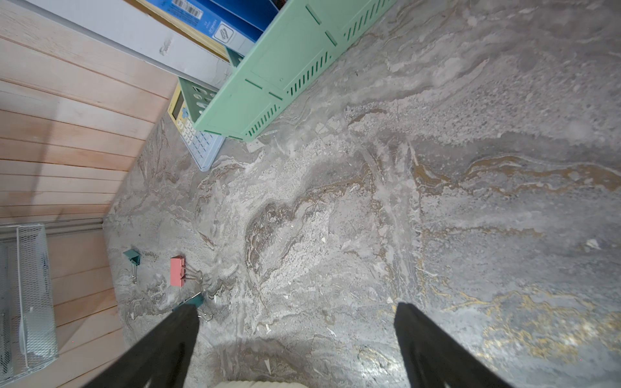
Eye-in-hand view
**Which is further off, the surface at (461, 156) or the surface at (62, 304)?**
surface at (62, 304)

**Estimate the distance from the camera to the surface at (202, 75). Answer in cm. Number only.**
27.6

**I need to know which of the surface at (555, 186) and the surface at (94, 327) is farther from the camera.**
surface at (94, 327)

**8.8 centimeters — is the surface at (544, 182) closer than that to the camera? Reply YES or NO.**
NO.

